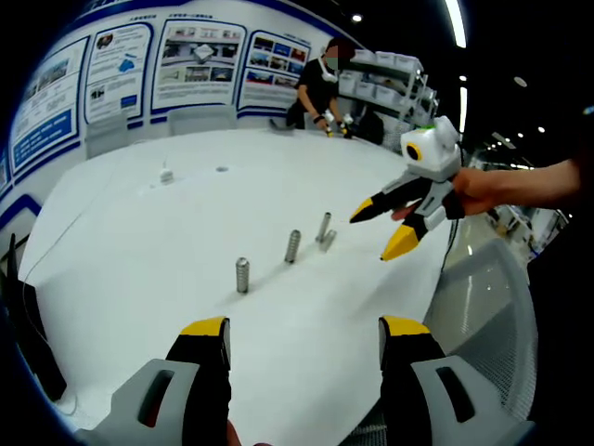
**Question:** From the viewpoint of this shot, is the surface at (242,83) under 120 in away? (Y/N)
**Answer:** Y

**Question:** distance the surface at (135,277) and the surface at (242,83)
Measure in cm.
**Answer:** 237.3 cm

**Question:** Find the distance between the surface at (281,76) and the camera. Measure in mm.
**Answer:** 2003 mm

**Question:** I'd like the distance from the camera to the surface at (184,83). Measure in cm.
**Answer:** 130.9 cm

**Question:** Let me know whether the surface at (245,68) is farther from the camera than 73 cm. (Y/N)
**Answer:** Y

